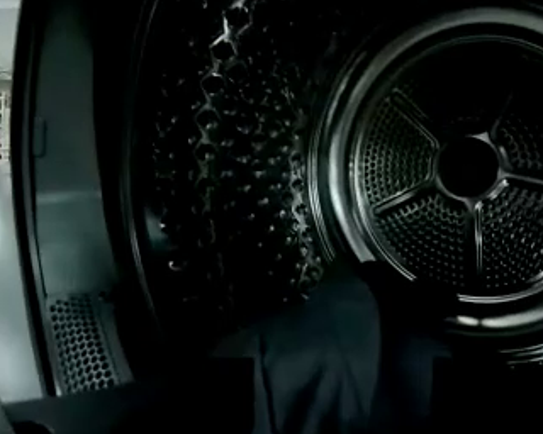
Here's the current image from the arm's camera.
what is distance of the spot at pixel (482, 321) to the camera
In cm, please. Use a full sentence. The camera is separated from the spot at pixel (482, 321) by 27.6 cm.
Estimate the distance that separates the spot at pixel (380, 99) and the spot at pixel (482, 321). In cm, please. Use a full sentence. Between the spot at pixel (380, 99) and the spot at pixel (482, 321), the distance is 41.4 cm.
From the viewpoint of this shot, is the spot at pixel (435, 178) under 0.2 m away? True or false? false
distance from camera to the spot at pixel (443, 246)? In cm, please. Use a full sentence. From the lens, the spot at pixel (443, 246) is about 34.1 cm away.
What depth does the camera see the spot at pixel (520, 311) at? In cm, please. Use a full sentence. The spot at pixel (520, 311) appears at a camera distance of 23.4 cm.
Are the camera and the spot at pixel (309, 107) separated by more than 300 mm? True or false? true
